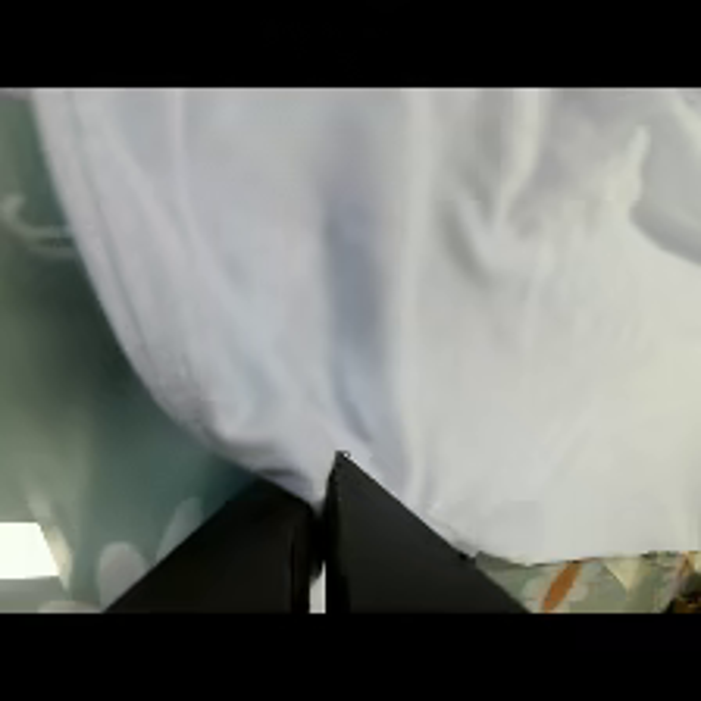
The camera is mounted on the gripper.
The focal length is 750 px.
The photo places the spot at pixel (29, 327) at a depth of 15.4cm.
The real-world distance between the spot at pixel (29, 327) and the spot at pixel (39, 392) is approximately 1.6cm.
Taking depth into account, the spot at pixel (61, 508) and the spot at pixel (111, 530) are 1.8cm apart.
